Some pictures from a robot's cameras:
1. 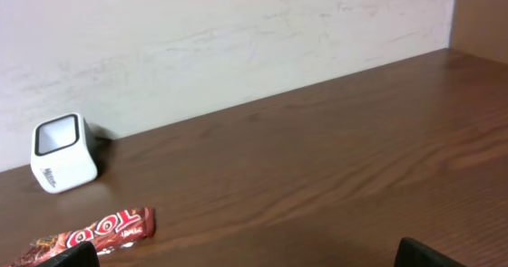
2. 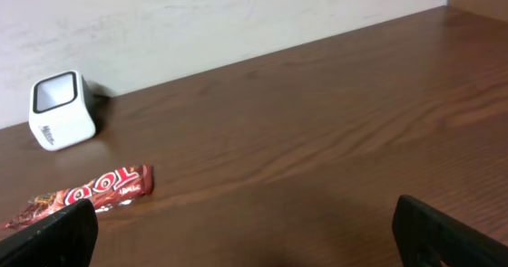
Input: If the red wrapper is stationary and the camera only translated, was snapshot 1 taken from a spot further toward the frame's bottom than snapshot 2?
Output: no
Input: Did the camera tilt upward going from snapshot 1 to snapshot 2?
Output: no
